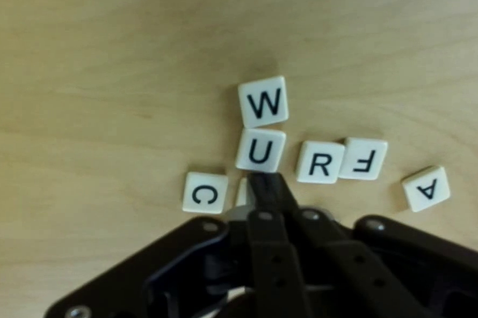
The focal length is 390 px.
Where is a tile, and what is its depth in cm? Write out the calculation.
Pixel: (264, 107)
Endpoints: (240, 107), (286, 98)
Apparent size = √((286 - 240)² + (107 - 98)²) = 47 px
Real size ≈ 1.9 cm
Depth = focal length · real size / apparent size = 390 · 1.9 / 47 = 15.8 cm
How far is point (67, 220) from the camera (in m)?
0.179
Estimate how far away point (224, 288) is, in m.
0.125
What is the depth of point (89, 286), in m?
0.095
